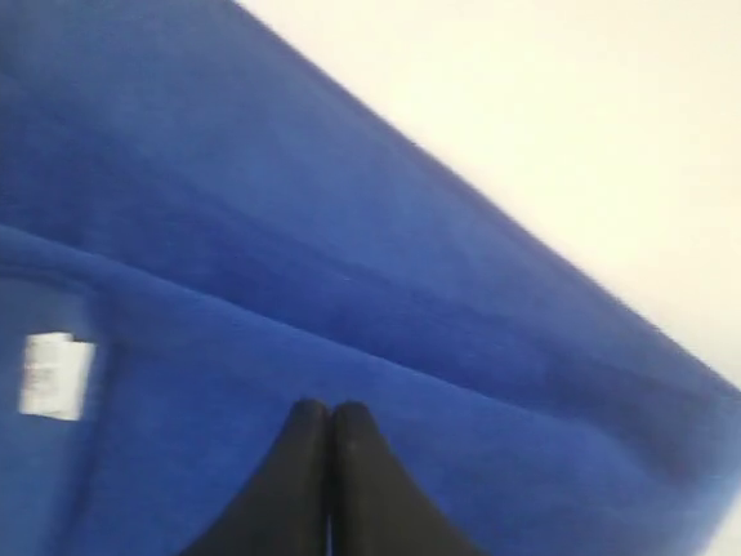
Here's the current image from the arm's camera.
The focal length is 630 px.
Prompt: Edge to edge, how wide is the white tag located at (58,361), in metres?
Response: I'd estimate 0.021 m.

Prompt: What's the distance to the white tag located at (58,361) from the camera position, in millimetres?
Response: About 215 mm from the camera.

